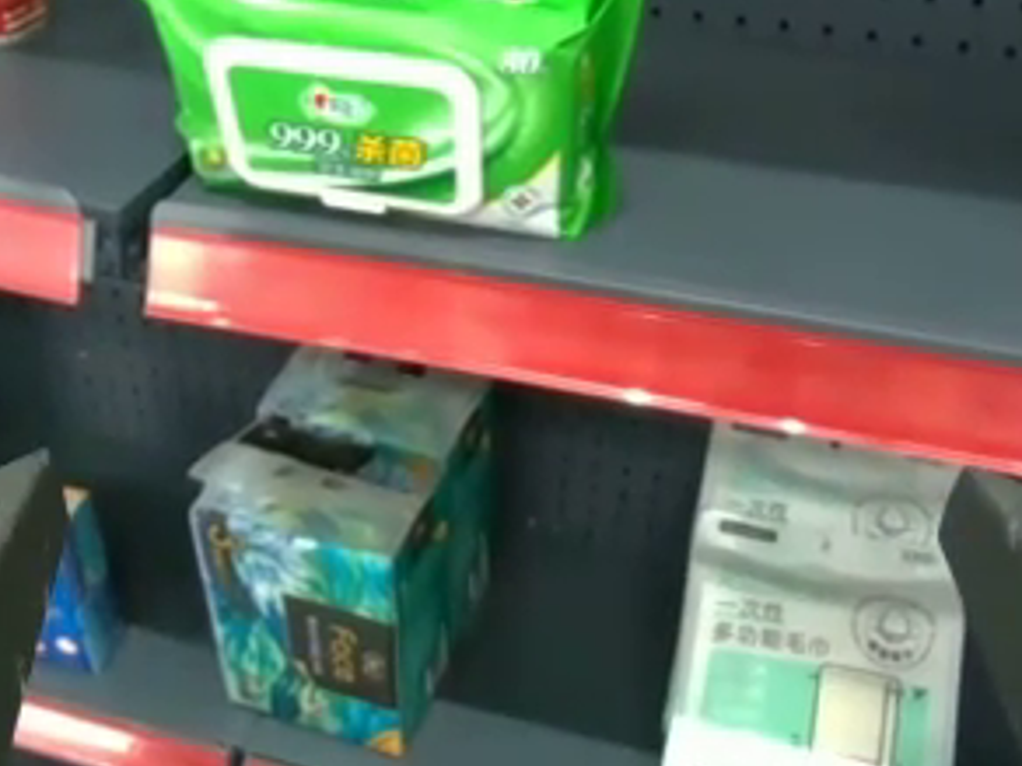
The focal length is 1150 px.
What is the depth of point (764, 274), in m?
0.469
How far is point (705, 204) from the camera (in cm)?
52.0
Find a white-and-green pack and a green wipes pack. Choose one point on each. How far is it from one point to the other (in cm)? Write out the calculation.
White-and-green pack: pixel (820, 645), depth ≈ 72.6 cm
Green wipes pack: pixel (400, 75), depth ≈ 43.8 cm
Gap across the image ≈ 35.3 cm
Depth gap = 72.6 − 43.8 = 28.8 cm
Straight-line distance = √(gap across the image² + depth gap²) = √(35.3² + 28.8²) = 45.6 cm
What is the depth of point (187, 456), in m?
0.947
